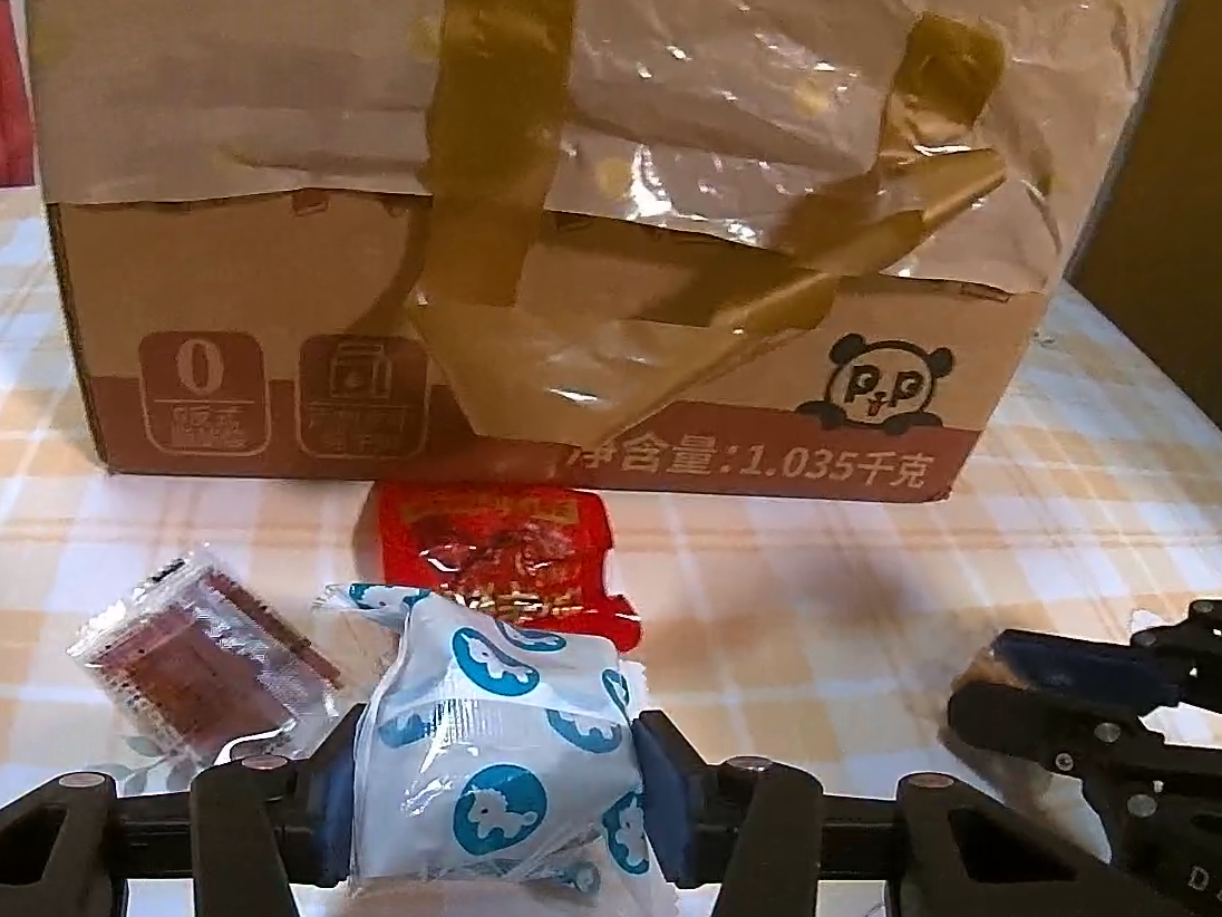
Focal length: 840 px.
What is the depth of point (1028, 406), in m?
0.344
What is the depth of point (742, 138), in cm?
17.6
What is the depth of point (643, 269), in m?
0.198
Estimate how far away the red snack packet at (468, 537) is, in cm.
23.6
